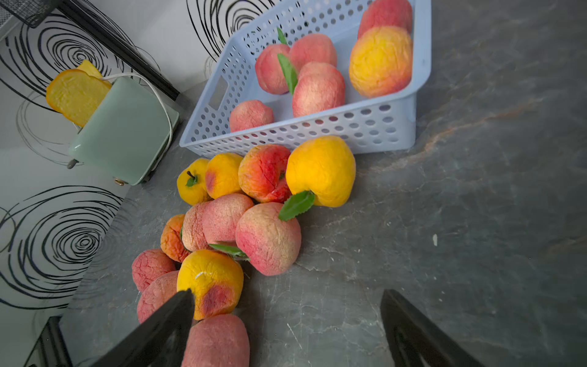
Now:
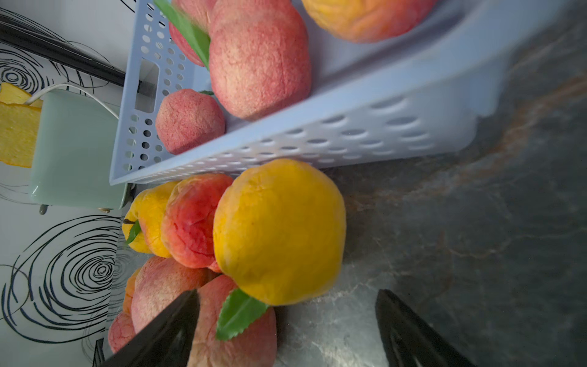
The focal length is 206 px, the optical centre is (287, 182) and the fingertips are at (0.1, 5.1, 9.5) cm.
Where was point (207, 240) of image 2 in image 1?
[275, 175]
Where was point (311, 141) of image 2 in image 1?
[351, 124]
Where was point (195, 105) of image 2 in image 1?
[264, 110]
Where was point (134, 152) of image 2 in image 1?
[200, 131]
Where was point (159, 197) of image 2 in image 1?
[229, 156]
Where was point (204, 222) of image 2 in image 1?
[275, 164]
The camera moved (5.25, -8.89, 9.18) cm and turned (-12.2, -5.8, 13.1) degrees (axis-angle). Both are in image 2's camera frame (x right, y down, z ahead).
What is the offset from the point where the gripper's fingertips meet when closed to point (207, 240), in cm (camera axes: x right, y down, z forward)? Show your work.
In image 1: (275, 175)
Lens distortion: small
Without the rotation = (275, 175) rotated by (12.2, 5.8, -13.1) degrees = (289, 131)
Shift in y = 131 − 240 = -109 px
Pixels from centre = 131 − 182 = -51 px
Depth = (focal length × move down − pixels from centre × move ahead) ÷ shift = (206 × (-8.89) − (-51) × 9.18) ÷ (-109) = (-1831.34 − (-468.18)) ÷ (-109) = -1363.16 ÷ (-109) = 12.5 cm
Right of the camera ≈ -4.8 cm
Down from the camera ≈ 3.3 cm
Offset = (right, down, depth) − fingertips = (-4.8, 3.3, 12.5) − (0.1, 5.1, 9.5) = (-4.9, -1.8, 3.0) cm
Between the fingers? no
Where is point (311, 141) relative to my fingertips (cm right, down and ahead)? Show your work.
In image 1: (351, 124)
Lens distortion: small
Without the rotation = (351, 124) rotated by (12.2, 5.8, -13.1) degrees = (360, 52)
Shift in y = 52 − 141 = -89 px
Pixels from centre = 52 − 182 = -130 px
Depth = (focal length × move down − pixels from centre × move ahead) ÷ shift = (206 × (-8.89) − (-130) × 9.18) ÷ (-89) = (-1831.34 − (-1193.4)) ÷ (-89) = -637.94 ÷ (-89) = 7.2 cm
Right of the camera = (x − centre x) × depth ÷ focal length = (311 − 287) × 7.2 ÷ 206 = 0.8 cm
Down from the camera = (y − centre y) × depth ÷ focal length = (141 − 182) × 7.2 ÷ 206 = -1.4 cm
Offset = (right, down, depth) − fingertips = (0.8, -1.4, 7.2) − (0.1, 5.1, 9.5) = (0.7, -6.5, -2.3) cm
Between the fingers? no
